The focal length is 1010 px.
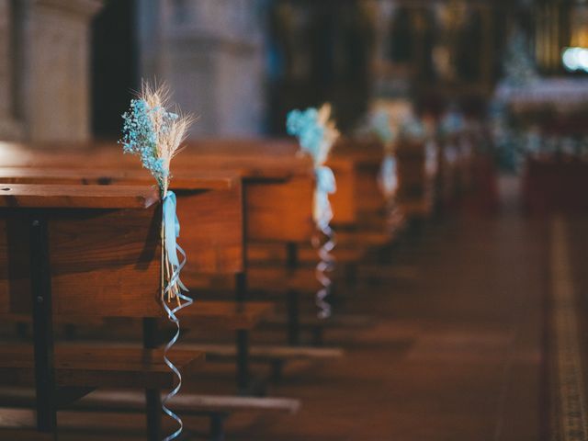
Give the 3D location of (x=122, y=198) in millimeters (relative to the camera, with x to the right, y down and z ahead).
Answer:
(-409, -52, 2400)

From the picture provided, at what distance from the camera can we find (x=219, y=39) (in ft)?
40.3

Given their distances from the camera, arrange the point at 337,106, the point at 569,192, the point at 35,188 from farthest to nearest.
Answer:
the point at 337,106 → the point at 569,192 → the point at 35,188

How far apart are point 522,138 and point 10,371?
475 inches

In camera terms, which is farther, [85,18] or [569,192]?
[569,192]

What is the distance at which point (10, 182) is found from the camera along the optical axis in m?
3.03

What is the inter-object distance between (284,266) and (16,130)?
2335 millimetres

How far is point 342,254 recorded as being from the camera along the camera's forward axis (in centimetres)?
527

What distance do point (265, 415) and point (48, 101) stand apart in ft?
12.6

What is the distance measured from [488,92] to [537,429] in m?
15.2

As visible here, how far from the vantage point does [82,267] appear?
264 cm

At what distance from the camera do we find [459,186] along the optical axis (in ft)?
37.7

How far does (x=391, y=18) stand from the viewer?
17719 millimetres

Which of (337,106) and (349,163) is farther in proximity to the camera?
(337,106)

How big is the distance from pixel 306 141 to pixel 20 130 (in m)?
2.80

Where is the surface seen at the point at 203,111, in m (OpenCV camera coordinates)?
(-1.12, -1.35, 12.43)

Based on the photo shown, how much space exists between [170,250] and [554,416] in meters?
1.69

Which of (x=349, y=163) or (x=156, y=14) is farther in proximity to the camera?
(x=156, y=14)

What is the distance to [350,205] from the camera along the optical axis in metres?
5.23

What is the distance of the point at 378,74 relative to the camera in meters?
17.3

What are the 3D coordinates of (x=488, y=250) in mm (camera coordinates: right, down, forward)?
(1576, 242, 8156)

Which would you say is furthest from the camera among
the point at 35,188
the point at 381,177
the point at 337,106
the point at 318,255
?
the point at 337,106

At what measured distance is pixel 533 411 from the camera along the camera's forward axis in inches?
144
